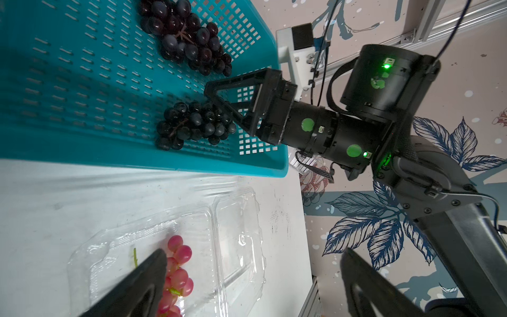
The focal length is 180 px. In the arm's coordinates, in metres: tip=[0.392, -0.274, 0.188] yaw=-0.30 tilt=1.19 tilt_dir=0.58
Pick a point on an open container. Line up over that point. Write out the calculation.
Open container: at (115, 241)
Going straight down, the gripper lands at: (111, 239)
Offset right in the image: about 0.004 m
Offset up in the image: about -0.002 m
Image right, in the arm's axes = (cos(yaw), sin(yaw)) = (cos(-0.30), sin(-0.30)) = (0.955, -0.296)
Image up, in the arm's axes = (-sin(yaw), cos(yaw)) = (0.296, 0.955)
Move = offset right * image right + offset up * image up = 0.004 * (0.955, -0.296) + (-0.002) * (0.296, 0.955) = (0.003, -0.003) m
New position = tip + move = (0.392, -0.274) + (0.003, -0.003) = (0.395, -0.277) m
Distance to move = sqrt(0.003^2 + (-0.003)^2) = 0.004 m
Already lined up (within 0.02 m)? 0.004 < 0.02, so yes
